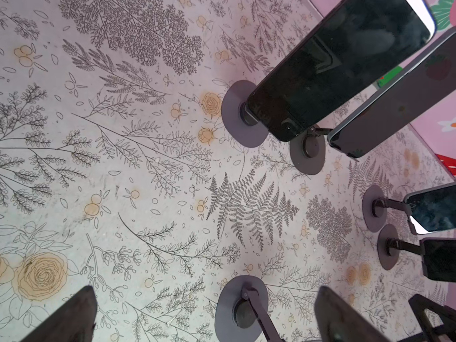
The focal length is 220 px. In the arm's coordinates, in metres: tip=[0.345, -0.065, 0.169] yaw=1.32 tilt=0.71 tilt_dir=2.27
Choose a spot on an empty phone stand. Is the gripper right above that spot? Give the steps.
Empty phone stand: pixel (228, 321)
Where the gripper would land: (135, 236)
Error right in the image: about 0.118 m
Error up in the image: about -0.108 m
Image right, in the arm's axes = (cos(yaw), sin(yaw)) = (cos(1.32), sin(1.32)) = (0.248, 0.969)
Image up, in the arm's axes = (-sin(yaw), cos(yaw)) = (-0.969, 0.248)
Move = error right * image right + error up * image up = 0.118 * (0.248, 0.969) + (-0.108) * (-0.969, 0.248) = (0.134, 0.088) m
Target = tip + move = (0.345, -0.065) + (0.134, 0.088) = (0.479, 0.023) m
Distance to move = sqrt(0.134^2 + 0.088^2) = 0.160 m
Lined up (within 0.02 m)? 0.160 >= 0.02, so no
